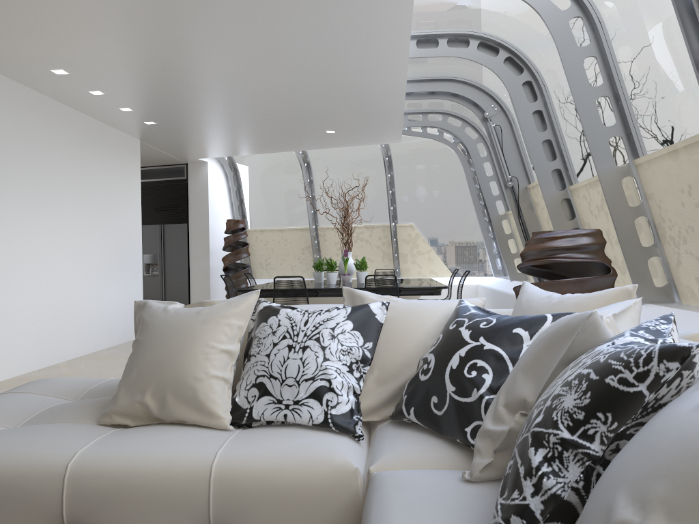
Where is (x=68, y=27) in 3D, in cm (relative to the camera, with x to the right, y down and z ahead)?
(-216, -180, 465)

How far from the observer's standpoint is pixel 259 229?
11.9 m

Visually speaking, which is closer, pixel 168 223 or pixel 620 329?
pixel 620 329

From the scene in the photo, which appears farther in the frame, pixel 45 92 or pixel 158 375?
pixel 45 92

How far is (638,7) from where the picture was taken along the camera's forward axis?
3.65 m

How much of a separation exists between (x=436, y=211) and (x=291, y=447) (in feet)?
30.3

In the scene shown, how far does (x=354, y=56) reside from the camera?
542 centimetres

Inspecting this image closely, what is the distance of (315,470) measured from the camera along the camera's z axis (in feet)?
5.99

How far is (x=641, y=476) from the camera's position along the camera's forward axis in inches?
31.5

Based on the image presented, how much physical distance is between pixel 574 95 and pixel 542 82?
1.58 metres

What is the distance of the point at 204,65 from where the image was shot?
5.61 metres

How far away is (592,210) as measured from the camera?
5307mm

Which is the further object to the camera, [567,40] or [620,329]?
[567,40]

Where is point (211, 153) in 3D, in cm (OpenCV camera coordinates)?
(-230, -181, 1009)

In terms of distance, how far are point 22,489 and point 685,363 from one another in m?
1.86

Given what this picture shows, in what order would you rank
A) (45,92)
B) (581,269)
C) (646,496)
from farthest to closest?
1. (45,92)
2. (581,269)
3. (646,496)

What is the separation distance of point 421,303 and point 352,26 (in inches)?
121

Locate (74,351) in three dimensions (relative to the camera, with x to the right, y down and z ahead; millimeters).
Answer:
(-3176, 1027, 6981)

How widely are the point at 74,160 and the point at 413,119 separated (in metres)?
4.95

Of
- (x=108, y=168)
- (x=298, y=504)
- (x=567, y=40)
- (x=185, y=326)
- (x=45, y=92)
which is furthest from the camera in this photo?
(x=108, y=168)

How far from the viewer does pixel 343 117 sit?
7747 mm

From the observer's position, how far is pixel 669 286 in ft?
13.9

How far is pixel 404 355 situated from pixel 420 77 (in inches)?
222
